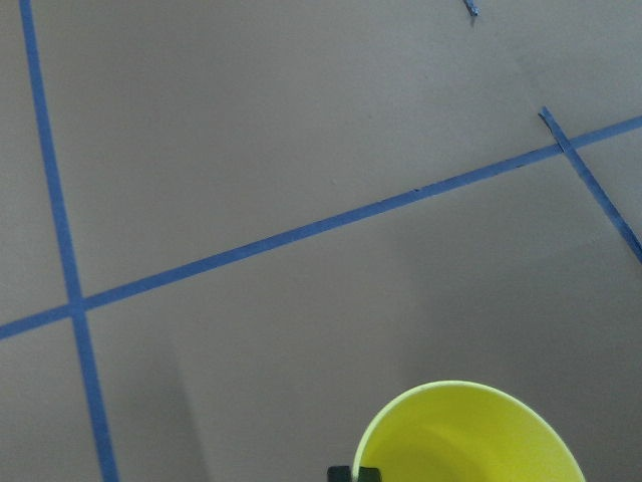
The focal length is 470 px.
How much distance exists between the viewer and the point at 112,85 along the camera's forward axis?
39.9 centimetres

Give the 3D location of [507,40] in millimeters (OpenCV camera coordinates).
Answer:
(171, -187, 428)

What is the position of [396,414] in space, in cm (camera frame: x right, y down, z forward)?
(3.3, 7.5, 20.6)

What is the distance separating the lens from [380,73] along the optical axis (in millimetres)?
410

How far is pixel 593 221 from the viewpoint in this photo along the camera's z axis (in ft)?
1.173

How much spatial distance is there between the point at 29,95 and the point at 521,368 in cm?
44.1

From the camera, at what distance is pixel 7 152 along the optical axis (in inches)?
14.60

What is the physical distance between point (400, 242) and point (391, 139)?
0.303 ft

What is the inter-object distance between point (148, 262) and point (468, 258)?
0.233 meters

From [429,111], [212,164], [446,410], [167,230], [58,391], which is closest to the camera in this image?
[446,410]

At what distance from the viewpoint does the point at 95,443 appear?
11.42 inches

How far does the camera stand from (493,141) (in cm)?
38.5

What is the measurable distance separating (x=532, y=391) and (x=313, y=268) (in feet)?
0.551

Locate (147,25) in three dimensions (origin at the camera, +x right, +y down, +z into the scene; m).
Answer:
(-0.159, -0.200, 0.426)

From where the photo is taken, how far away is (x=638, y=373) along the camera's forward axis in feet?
1.028

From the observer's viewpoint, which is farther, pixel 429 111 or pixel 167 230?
pixel 429 111

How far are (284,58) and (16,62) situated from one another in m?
0.235

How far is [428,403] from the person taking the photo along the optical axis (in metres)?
0.207

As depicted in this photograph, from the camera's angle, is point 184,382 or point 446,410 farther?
point 184,382

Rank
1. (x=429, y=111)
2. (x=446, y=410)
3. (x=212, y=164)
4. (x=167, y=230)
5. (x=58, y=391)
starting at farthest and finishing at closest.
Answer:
(x=429, y=111), (x=212, y=164), (x=167, y=230), (x=58, y=391), (x=446, y=410)

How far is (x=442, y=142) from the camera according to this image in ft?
1.258

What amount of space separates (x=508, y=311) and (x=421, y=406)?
15.0 centimetres

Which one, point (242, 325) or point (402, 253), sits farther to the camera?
point (402, 253)
